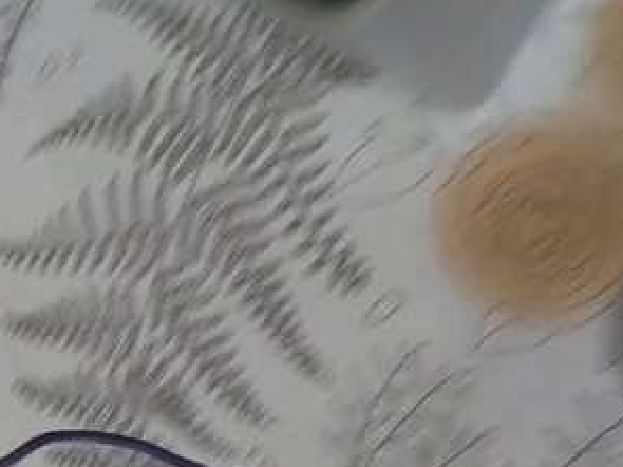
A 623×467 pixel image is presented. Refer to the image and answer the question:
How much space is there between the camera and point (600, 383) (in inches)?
6.46

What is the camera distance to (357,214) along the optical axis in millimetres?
183

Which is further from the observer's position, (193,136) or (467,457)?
(193,136)

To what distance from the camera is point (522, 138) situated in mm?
171

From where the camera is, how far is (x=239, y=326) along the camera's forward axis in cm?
19.2

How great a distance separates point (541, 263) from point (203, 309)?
0.253 ft

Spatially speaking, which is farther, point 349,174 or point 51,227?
point 51,227

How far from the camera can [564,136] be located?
0.168 metres

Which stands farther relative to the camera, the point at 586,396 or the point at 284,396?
the point at 284,396

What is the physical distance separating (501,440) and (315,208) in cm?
6.3

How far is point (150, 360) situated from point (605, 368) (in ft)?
0.337

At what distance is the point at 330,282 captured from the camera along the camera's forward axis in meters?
0.185

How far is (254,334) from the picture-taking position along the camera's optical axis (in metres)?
0.191

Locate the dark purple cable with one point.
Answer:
(70,436)

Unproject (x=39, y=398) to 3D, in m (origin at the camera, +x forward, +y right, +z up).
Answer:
(0.213, -0.073, -0.044)

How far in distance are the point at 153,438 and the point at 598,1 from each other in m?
0.137

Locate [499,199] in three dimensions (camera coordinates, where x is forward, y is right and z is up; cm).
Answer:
(17.2, 3.7, 0.7)

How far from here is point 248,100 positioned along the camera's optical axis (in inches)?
7.62
